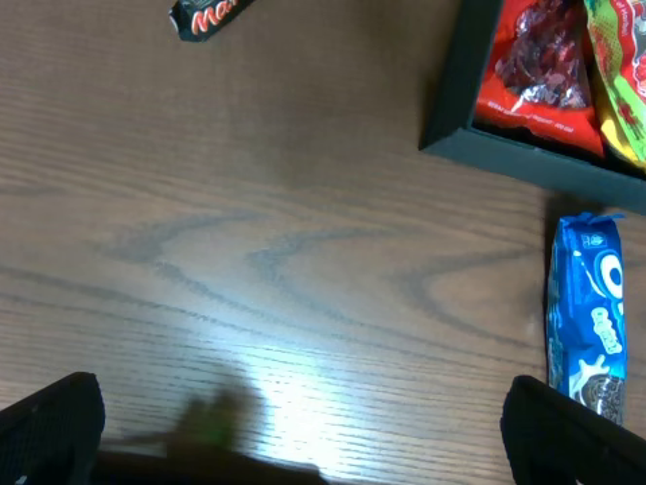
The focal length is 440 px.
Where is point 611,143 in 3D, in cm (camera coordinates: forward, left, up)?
(28.6, -18.3, 6.3)

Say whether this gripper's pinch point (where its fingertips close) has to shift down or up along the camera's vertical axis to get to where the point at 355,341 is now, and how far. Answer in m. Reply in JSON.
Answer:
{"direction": "down", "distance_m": 0.041}

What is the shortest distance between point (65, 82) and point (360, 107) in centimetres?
21.6

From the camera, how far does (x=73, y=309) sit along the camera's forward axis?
315 mm

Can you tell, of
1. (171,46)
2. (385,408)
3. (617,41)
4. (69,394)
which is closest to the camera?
(69,394)

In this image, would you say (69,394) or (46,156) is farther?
(46,156)

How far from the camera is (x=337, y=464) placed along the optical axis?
0.337 m

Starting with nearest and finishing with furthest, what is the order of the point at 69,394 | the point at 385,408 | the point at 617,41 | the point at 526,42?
the point at 69,394
the point at 617,41
the point at 526,42
the point at 385,408

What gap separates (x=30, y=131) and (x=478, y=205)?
0.336 m

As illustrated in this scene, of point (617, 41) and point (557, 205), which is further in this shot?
point (557, 205)

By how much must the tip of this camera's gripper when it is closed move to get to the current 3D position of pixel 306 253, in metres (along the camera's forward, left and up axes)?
(0.232, 0.007, 0.025)

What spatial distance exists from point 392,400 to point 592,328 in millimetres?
149

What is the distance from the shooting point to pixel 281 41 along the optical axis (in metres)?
0.317

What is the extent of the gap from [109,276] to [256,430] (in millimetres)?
160

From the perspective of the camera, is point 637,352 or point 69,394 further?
point 637,352

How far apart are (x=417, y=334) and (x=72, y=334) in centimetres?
26.0

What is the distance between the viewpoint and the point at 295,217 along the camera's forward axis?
0.325 metres

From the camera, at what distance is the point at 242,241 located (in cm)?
32.3

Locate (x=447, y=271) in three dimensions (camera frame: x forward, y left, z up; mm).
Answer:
(336, -94, -22)

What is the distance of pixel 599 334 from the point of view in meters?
0.304

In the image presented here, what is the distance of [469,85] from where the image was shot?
0.859 ft

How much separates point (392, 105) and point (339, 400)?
0.739 ft

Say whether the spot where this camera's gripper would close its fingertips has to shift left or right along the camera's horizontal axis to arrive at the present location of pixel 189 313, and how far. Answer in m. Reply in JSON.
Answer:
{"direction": "left", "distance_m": 0.094}

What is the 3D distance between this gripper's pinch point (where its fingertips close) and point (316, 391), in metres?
0.251

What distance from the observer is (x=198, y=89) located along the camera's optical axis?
31.4 cm

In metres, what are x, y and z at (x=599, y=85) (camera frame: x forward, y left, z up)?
(0.285, -0.175, 0.099)

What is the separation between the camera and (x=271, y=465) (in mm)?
333
